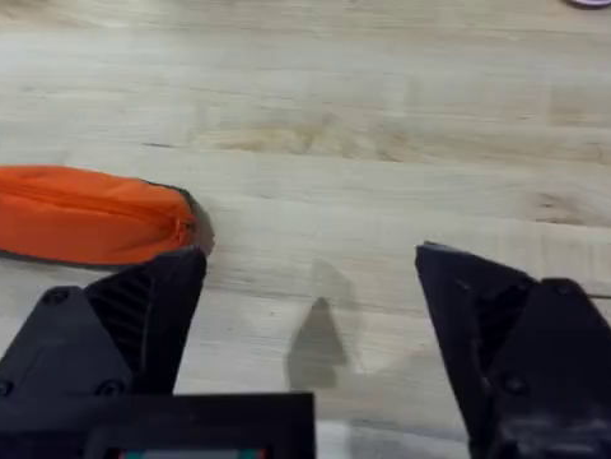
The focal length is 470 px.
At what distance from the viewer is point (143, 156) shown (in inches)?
18.04

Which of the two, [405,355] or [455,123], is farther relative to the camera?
[455,123]

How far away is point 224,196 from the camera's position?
434 millimetres

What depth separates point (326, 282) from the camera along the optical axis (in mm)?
398

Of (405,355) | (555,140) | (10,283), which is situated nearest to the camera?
(405,355)

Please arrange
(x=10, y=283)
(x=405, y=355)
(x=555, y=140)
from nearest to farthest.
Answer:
1. (x=405, y=355)
2. (x=555, y=140)
3. (x=10, y=283)

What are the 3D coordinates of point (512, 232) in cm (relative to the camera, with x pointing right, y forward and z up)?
(17.3, 38.9, -0.3)

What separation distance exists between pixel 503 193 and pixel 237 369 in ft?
0.887

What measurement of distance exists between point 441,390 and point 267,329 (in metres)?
0.146

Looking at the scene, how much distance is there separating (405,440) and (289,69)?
351 mm

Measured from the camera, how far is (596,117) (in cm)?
40.7

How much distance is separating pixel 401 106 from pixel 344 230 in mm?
132

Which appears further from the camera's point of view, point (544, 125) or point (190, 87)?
point (190, 87)

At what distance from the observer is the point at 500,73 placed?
431mm

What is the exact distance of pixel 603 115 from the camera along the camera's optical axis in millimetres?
407

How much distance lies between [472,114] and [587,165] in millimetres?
105

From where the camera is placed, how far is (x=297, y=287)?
0.400 meters

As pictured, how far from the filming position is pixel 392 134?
0.428 meters

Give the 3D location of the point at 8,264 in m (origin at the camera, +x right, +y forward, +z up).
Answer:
(-0.283, 0.444, -0.033)

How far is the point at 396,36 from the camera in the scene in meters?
0.458

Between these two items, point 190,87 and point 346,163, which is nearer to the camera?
point 346,163

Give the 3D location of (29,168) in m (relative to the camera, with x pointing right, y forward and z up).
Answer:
(-0.219, 0.370, 0.048)

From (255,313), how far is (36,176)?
20.5cm
